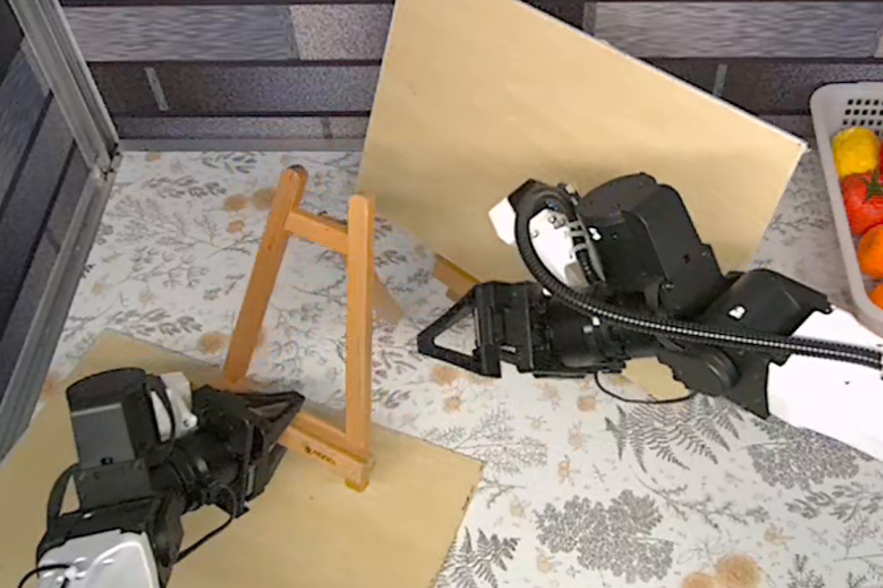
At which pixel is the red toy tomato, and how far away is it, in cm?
(869, 207), 109.2 cm
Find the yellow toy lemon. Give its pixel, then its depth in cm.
(854, 150), 113.7 cm
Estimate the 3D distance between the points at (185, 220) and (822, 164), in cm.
75.4
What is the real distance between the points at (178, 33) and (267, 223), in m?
0.44
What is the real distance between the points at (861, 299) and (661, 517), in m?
0.29
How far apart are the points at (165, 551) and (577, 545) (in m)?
0.39
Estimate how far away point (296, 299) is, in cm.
108.9
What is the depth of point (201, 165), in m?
1.22
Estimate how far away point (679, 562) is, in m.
0.90
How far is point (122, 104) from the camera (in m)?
1.23
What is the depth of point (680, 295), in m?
0.61
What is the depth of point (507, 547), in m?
0.90
